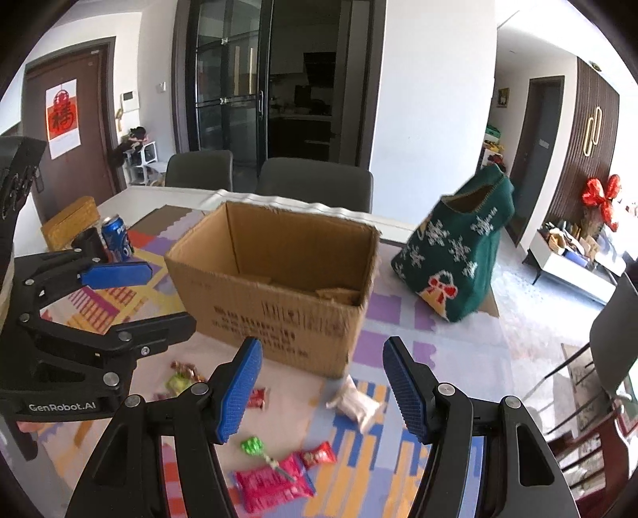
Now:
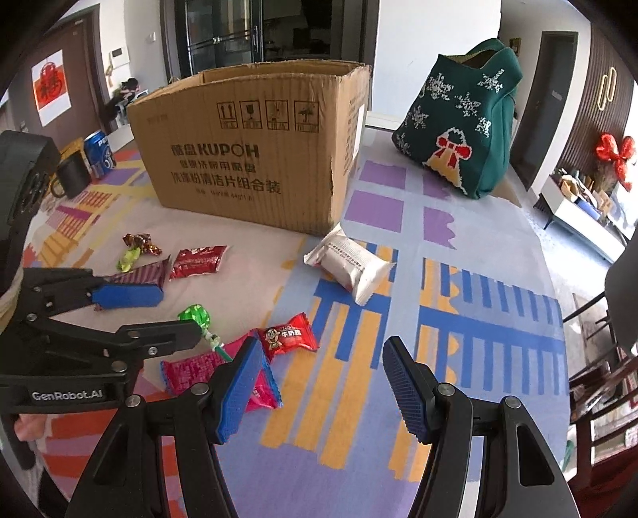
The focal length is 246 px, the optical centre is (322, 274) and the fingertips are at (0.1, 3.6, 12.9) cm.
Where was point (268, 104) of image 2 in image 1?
[306, 316]
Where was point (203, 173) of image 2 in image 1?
[243, 331]
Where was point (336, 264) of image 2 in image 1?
[348, 409]
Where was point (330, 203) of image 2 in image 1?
[345, 367]
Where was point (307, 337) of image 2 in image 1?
[330, 456]
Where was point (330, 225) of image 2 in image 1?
[342, 375]
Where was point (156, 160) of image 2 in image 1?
[197, 306]
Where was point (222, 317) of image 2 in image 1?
[270, 441]
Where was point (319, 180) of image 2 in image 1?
[338, 358]
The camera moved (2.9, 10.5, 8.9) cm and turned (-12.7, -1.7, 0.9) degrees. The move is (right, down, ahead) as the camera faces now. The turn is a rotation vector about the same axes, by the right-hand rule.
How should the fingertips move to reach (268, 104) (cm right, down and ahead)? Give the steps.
In image 1: (306, 316)
Lens distortion: too large to triangulate
Estimated depth ≈ 13.6 cm
Right of the camera ≈ -3.7 cm
Down from the camera ≈ -11.7 cm
Offset = (right, down, depth) - fingertips = (-3.7, -11.7, 13.6) - (0.1, 3.6, 12.9) = (-3.8, -15.3, 0.7) cm
If I closed now, would that point be between the fingertips? no
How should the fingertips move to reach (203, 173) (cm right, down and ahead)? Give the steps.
In image 1: (243, 331)
Lens distortion: too large to triangulate
Estimated depth ≈ 20.5 cm
Right of the camera ≈ -11.6 cm
Down from the camera ≈ -9.8 cm
Offset = (right, down, depth) - fingertips = (-11.6, -9.8, 20.5) - (0.1, 3.6, 12.9) = (-11.7, -13.4, 7.6) cm
If I closed now, would that point be between the fingertips? no
